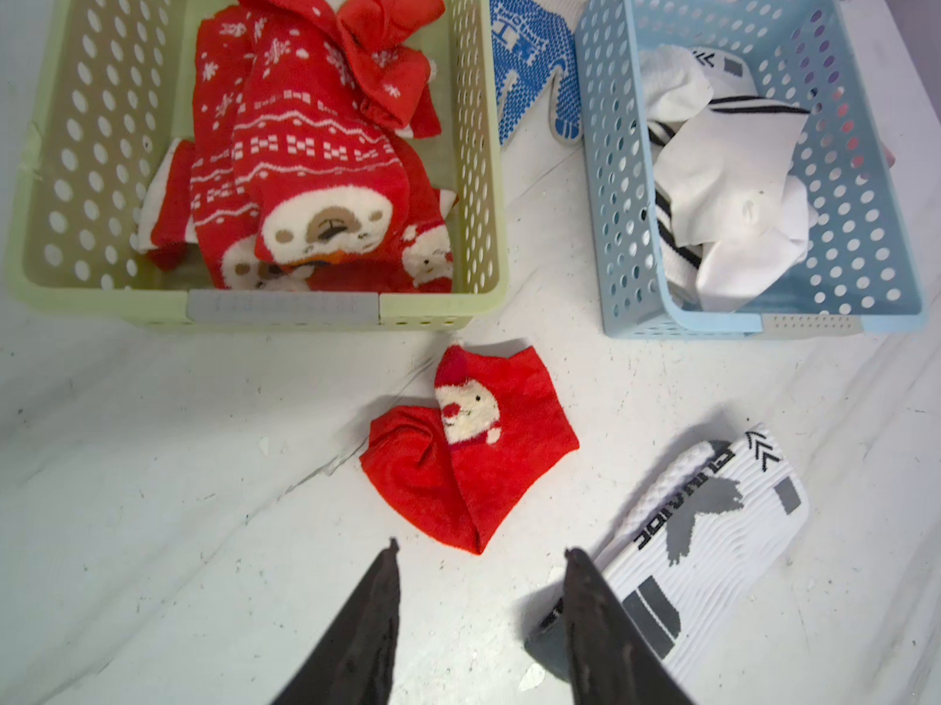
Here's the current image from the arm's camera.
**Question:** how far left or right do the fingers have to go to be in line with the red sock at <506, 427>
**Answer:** Right by 1.2 cm.

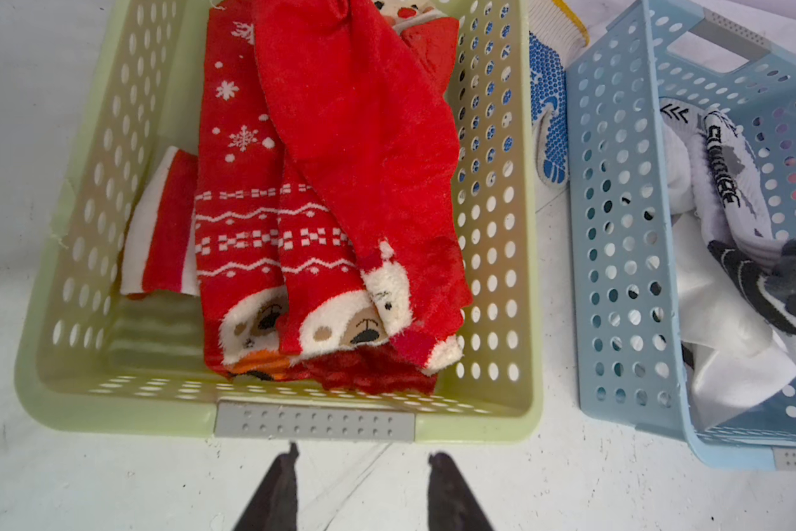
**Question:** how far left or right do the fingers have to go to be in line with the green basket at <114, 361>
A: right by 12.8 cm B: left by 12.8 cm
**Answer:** B

